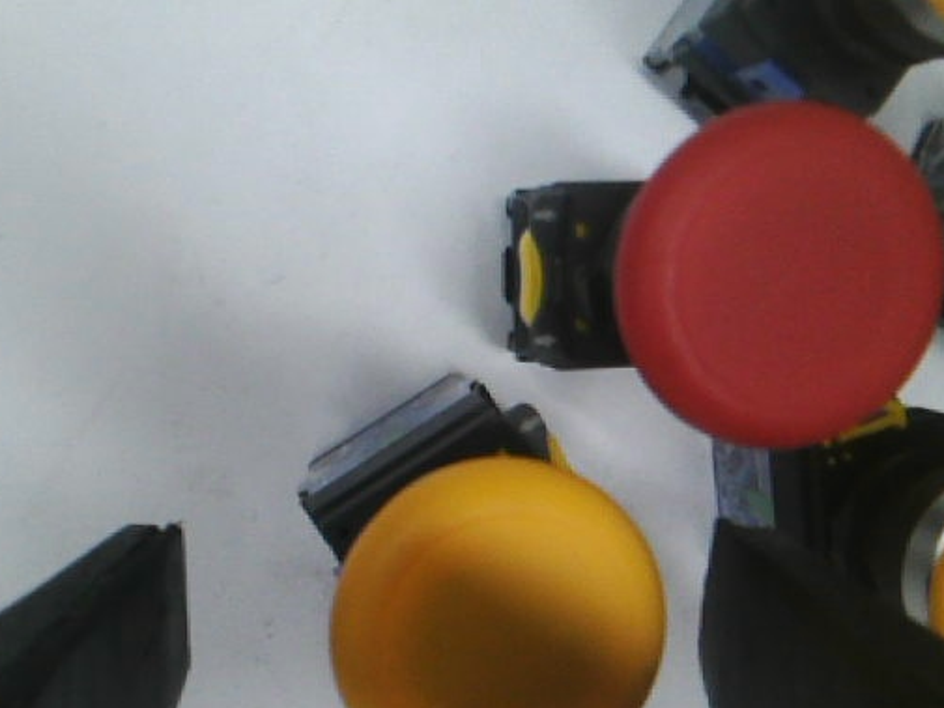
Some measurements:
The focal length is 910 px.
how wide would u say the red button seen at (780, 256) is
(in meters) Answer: That'd be about 0.038 m.
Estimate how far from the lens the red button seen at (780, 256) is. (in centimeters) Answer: Its depth is about 10.2 cm.
